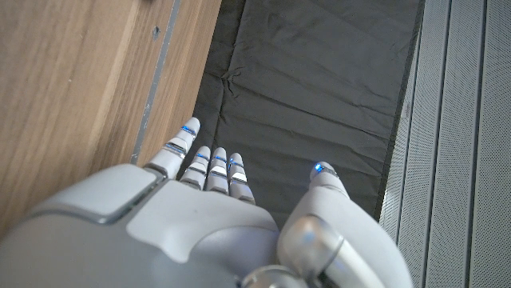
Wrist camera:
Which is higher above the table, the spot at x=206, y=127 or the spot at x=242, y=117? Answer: The spot at x=242, y=117
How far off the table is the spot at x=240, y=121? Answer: Around 5.4 inches
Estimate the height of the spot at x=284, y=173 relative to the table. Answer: Around 13.4 inches
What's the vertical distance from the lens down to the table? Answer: Around 4.5 inches
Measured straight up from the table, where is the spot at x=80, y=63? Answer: Around 0.0 inches
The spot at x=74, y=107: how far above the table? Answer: Around 0.0 inches
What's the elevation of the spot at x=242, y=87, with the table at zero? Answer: Around 4.6 inches
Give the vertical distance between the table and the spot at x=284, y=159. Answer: Around 12.9 inches
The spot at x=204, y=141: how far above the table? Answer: Around 1.3 inches
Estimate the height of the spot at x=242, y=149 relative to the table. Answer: Around 6.5 inches
